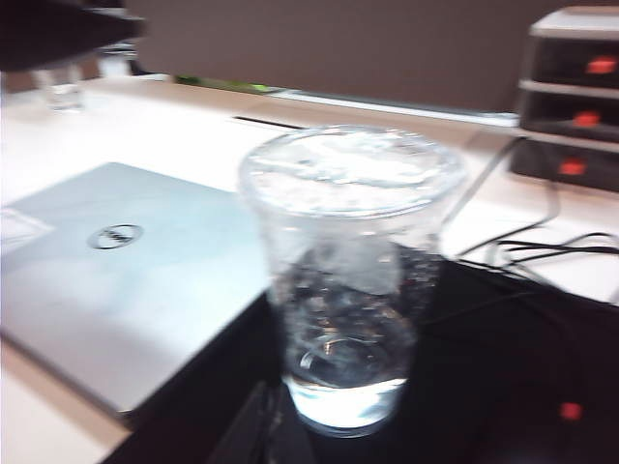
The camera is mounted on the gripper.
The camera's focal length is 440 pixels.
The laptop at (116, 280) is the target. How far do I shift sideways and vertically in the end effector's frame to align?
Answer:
Aligning the claw with the laptop at (116, 280) in the tool frame takes 147 mm to the left and 127 mm down.
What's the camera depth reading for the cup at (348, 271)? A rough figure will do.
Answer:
The camera is 165 mm from the cup at (348, 271).
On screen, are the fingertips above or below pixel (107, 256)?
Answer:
The fingertips appear below pixel (107, 256) in the camera image.
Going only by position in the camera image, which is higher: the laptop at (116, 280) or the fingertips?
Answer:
In the camera image, the laptop at (116, 280) appears higher than the fingertips.
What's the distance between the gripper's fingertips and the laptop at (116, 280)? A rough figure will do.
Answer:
280 mm in a straight line.
